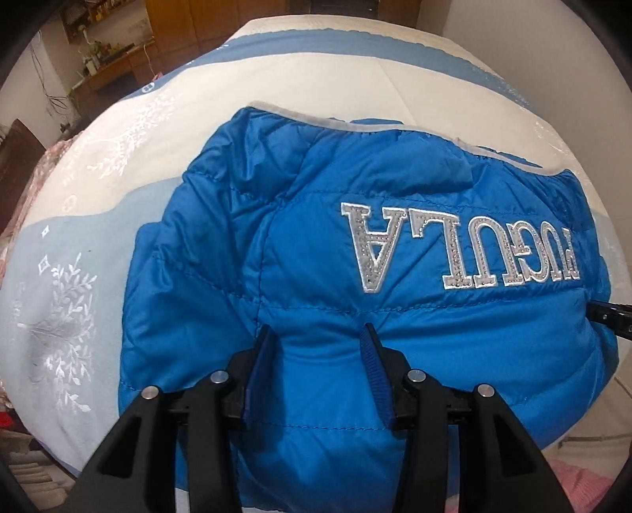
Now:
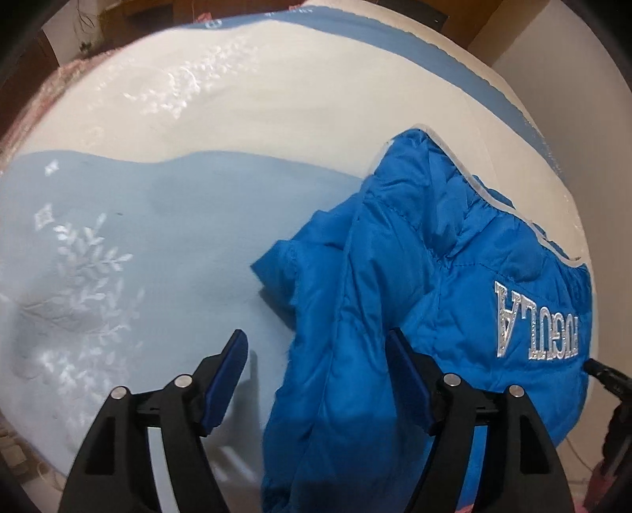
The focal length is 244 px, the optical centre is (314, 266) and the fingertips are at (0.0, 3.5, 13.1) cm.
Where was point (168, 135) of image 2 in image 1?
[117, 187]
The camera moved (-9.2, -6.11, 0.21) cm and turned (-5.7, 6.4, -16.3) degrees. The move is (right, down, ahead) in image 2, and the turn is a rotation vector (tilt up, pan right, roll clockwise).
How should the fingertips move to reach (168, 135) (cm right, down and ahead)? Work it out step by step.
Same point in image 1: (117, 187)
Lens distortion: too large to triangulate
Depth ~ 16.5 cm
Right of the camera ~ -13.1 cm
Down from the camera ~ -11.8 cm
Offset = (right, down, depth) - fingertips = (-13.1, -11.8, 16.5) - (0.0, 3.5, 13.1) = (-13.1, -15.3, 3.4) cm
Between the fingers? no
